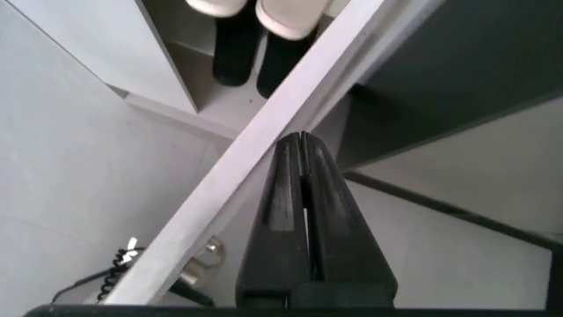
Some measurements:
What distance separates pixel (296, 30) from the camera in inches? Roughly is fine. Just the number.
13
